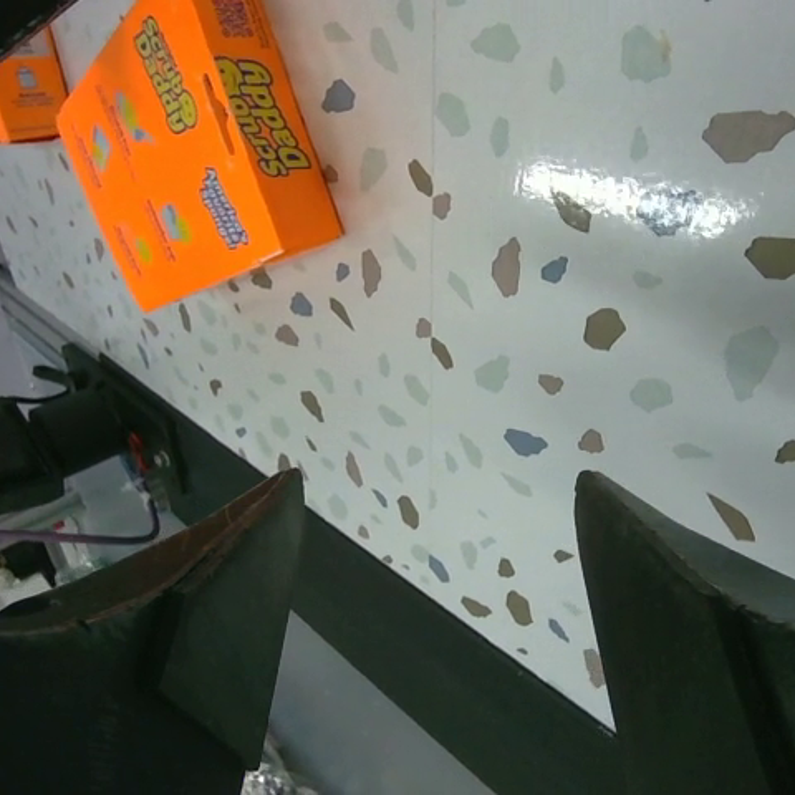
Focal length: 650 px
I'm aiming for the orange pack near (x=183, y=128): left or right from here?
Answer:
left
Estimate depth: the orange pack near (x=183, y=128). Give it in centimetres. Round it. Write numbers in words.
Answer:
twenty-four centimetres
